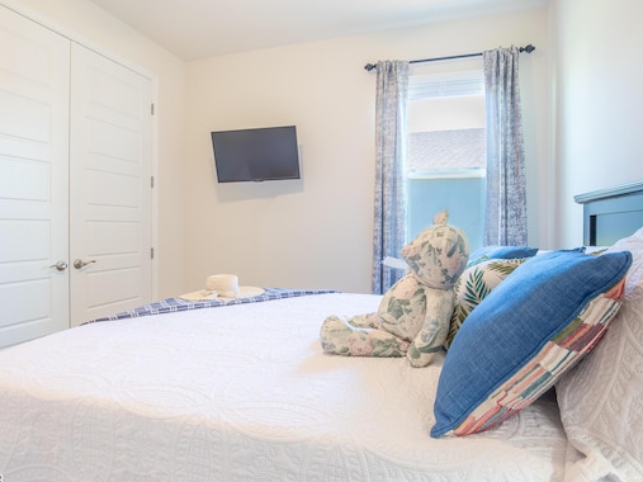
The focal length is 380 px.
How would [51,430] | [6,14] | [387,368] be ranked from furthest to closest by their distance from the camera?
[6,14]
[387,368]
[51,430]

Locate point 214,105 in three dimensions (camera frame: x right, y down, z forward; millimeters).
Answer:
(-1040, -1313, 3656)

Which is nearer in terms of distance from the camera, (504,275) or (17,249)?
(504,275)

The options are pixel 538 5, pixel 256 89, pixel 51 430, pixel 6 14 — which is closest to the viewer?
pixel 51 430

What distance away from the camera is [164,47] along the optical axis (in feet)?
11.2

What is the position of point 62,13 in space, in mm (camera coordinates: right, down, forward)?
(-1762, -1548, 2507)

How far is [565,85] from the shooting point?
8.28ft

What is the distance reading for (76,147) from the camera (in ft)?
8.67

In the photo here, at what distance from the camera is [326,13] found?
2.90m

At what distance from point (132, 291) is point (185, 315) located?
180cm

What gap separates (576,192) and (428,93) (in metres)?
1.40

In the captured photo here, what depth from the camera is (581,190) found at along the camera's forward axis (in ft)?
7.33

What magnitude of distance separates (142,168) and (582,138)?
3201mm

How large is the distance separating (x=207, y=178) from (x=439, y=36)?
2.39 meters

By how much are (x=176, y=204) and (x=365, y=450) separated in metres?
3.41

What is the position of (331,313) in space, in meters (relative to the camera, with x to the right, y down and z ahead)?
(0.04, 0.33, 1.73)

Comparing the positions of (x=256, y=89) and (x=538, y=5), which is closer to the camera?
(x=538, y=5)

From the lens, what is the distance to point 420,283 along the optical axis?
1.16m

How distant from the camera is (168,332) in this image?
1381mm

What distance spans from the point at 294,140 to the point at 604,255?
2.82 meters

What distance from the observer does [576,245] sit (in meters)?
2.38

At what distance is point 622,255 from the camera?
0.69 m

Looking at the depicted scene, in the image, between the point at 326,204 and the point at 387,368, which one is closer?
the point at 387,368
